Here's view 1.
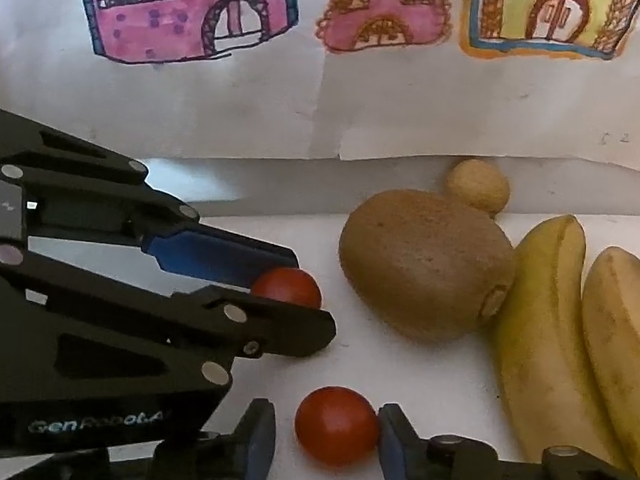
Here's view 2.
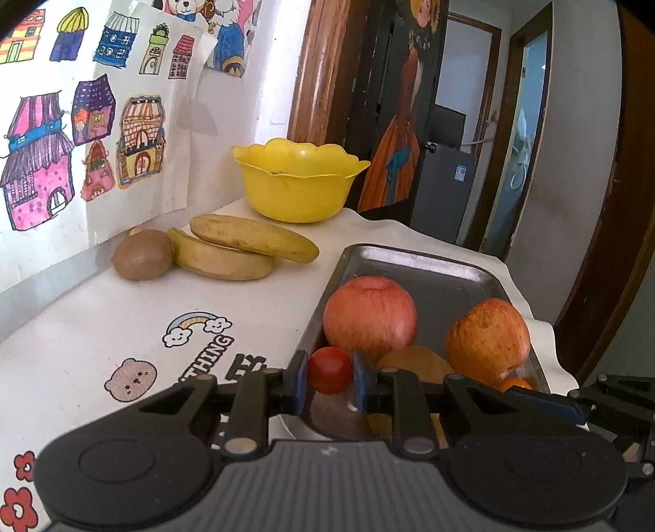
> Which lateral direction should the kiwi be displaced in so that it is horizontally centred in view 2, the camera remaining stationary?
Right.
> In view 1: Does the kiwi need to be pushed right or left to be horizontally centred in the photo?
Left.
